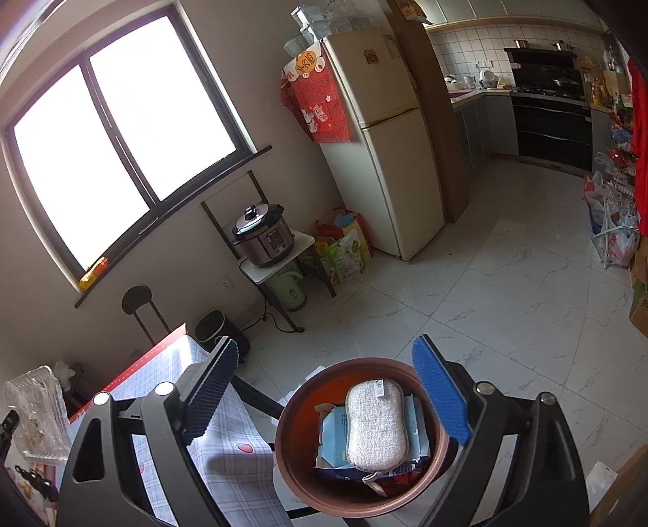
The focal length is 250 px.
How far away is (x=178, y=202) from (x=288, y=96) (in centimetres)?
91.3

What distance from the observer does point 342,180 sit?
4.894ft

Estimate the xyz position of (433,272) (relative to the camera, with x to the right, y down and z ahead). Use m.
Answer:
(0.655, 0.017, 1.381)

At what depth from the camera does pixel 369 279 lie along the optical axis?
1553 mm

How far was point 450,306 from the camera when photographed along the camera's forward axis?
1158mm

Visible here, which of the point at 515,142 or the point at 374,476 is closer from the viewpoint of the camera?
the point at 374,476

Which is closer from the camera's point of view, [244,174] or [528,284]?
[528,284]

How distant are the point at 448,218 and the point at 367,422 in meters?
1.665

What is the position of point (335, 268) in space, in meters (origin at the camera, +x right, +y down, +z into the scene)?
(0.083, -0.005, 1.563)

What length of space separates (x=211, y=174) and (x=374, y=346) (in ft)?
4.524

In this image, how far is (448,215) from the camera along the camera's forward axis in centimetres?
160.8

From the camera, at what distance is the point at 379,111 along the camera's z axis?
1.020m

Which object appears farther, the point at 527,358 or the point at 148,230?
the point at 148,230

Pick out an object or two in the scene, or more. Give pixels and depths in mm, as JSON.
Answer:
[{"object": "round brown bin", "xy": [292, 458], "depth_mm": 308}]

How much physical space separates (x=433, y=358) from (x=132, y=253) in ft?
4.998

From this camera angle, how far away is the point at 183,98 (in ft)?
3.624

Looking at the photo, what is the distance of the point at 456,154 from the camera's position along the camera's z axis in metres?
1.411

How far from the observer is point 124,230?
1157mm
